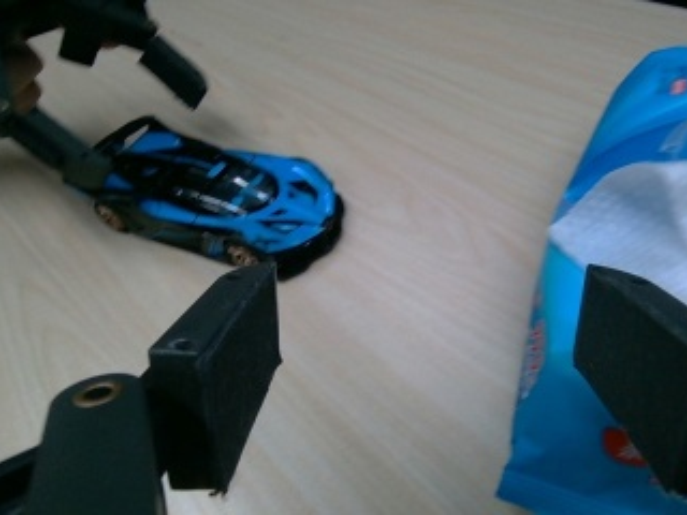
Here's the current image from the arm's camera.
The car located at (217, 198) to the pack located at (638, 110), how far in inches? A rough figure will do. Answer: 8
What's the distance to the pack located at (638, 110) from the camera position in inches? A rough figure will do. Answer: 8
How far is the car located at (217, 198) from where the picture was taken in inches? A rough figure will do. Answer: 10
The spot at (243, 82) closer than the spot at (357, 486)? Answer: No
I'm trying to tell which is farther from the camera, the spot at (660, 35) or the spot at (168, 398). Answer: spot at (660, 35)
